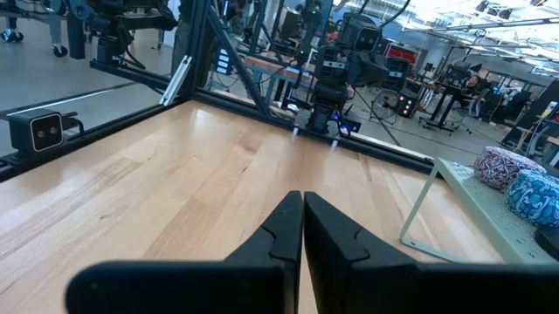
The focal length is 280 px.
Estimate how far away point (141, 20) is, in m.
0.762
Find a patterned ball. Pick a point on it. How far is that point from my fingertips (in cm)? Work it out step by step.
Where the fingertips would meet: at (305, 203), depth ≈ 10.9 cm
Patterned ball: at (500, 164), depth ≈ 32.1 cm
Ahead = object depth - fingertip depth = 32.1 - 10.9 = 21.2 cm
Right of the fingertips ≈ 24.3 cm
Down from the fingertips ≈ -0.8 cm
Distance = √(ahead² + right² + down²) = √(21.2² + 24.3² + (-0.8)²) = 32.3 cm
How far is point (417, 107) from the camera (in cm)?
471.5
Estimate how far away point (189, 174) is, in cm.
43.1
